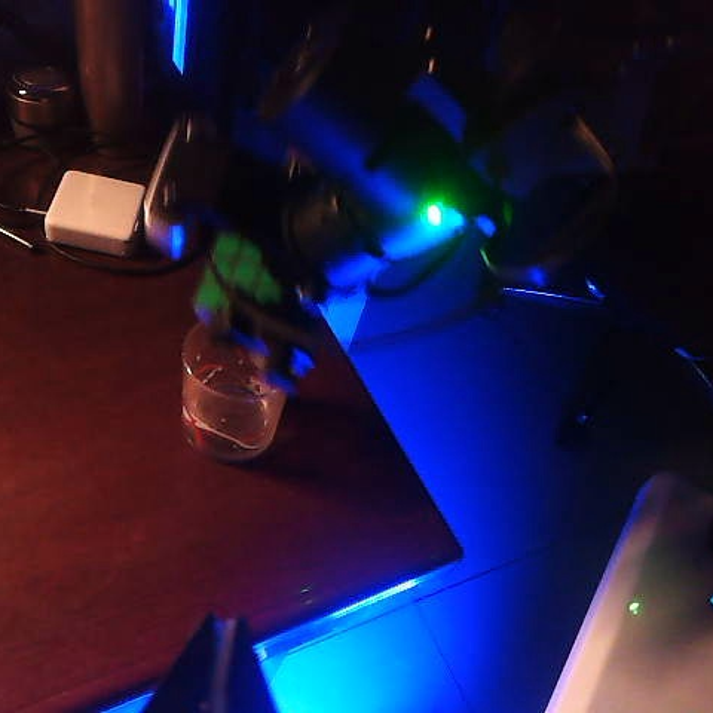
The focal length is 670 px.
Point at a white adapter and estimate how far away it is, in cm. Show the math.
Location: (92, 211)
Endpoints: (53, 203), (134, 222)
Size in pixels = √((134 - 53)² + (222 - 203)²) = 83 px
Real size ≈ 7.5 cm
Depth = focal length · real size / size in pixels = 670 · 7.5 / 83 = 60.5 cm
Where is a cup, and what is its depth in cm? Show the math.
Location: (232, 409)
Endpoints: (183, 392), (284, 392)
Size in pixels = 284 - 183 = 101 px
Real size ≈ 7.0 cm
Depth = focal length · real size / size in pixels = 670 · 7.0 / 101 = 46.4 cm
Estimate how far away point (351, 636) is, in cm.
123.4
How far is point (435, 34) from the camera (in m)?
0.283
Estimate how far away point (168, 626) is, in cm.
43.7
